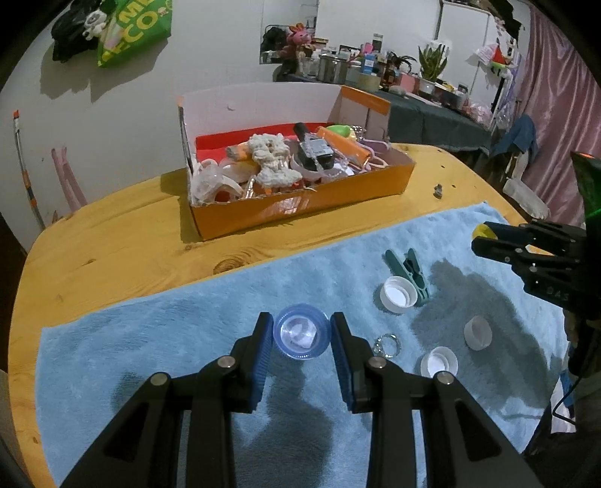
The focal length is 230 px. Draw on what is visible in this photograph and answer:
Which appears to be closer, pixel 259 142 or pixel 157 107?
pixel 259 142

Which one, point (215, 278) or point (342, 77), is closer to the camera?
point (215, 278)

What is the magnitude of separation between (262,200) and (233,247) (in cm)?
5.4

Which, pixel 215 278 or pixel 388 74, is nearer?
pixel 215 278

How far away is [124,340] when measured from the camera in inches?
5.48

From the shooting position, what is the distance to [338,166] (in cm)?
23.7

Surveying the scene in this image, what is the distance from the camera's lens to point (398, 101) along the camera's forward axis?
2.118 ft

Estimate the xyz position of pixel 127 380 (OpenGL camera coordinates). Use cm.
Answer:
(-13.3, -9.2, -12.1)

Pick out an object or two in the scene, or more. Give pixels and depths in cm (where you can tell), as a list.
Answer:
- blue cap (300, 332): 12.0 cm
- orange cardboard box (300, 202): 22.4 cm
- blue towel (187, 311): 16.5 cm
- small metal ring (384, 343)
- knotted cream rope (270, 161)
- upturned white cap (399, 294): 18.1 cm

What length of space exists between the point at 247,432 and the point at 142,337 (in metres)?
0.11

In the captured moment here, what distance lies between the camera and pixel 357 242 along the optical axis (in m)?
0.23

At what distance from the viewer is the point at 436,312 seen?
0.597ft

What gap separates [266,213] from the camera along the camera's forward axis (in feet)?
0.71

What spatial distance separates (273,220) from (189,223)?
95 millimetres

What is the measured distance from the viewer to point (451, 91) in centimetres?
92.0

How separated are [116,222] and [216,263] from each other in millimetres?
176

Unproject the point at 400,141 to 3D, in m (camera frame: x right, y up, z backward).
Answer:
(0.360, 0.431, -0.697)

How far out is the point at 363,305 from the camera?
0.18 m
